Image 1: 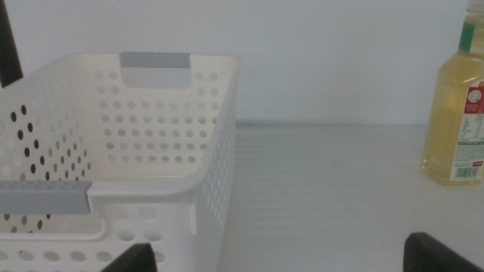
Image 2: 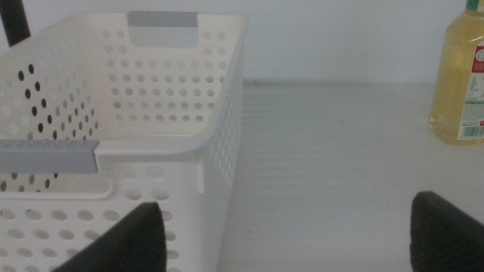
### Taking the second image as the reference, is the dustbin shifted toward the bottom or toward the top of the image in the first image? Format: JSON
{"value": "toward the bottom"}

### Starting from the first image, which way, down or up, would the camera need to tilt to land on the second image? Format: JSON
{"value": "down"}

